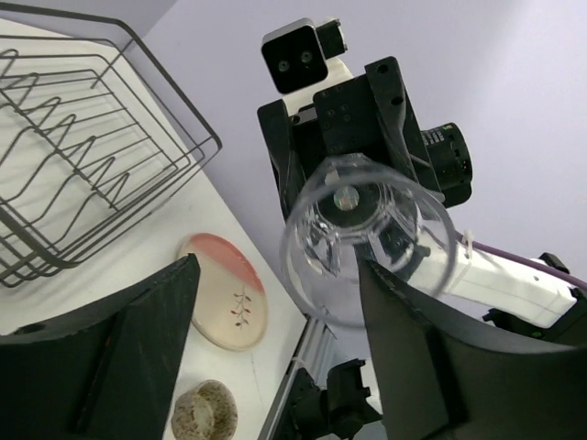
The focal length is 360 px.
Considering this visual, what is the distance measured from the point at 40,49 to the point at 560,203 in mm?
935

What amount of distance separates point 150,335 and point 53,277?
0.354 m

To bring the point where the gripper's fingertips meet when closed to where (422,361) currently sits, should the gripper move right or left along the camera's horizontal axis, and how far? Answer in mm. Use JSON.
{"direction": "right", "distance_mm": 35}

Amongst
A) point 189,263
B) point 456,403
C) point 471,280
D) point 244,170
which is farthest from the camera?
point 244,170

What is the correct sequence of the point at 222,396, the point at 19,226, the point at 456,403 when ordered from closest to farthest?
1. the point at 456,403
2. the point at 19,226
3. the point at 222,396

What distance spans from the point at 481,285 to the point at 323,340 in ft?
1.622

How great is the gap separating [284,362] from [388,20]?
64.4 cm

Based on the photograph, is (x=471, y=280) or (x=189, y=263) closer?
(x=189, y=263)

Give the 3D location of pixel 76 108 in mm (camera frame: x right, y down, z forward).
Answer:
(-326, -172, 537)

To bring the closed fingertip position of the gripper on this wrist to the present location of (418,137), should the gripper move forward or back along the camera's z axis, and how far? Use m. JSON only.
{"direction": "forward", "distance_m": 0.078}

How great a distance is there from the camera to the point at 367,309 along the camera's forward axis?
13.8 centimetres

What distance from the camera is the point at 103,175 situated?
51.3 cm

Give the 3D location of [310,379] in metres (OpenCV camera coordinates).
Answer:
(0.034, 0.293, 0.664)

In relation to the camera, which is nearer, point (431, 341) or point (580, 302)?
point (431, 341)

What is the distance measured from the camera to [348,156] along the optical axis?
0.229 m

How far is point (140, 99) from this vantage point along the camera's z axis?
704 millimetres

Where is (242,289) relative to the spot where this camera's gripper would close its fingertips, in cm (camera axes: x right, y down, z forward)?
(-8.3, 10.2, 49.7)

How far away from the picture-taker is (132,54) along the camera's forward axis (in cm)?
77.3

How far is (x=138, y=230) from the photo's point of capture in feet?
1.701

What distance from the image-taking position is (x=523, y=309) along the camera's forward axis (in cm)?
38.1

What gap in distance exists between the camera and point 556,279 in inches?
15.23

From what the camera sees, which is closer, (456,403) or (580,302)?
(456,403)

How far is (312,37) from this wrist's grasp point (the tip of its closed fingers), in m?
0.183

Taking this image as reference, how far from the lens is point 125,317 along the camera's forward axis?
0.086 metres

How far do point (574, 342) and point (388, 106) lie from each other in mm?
346

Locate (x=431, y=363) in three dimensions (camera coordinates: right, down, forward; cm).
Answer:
(2.9, 2.9, 7.4)

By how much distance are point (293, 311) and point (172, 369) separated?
668 mm
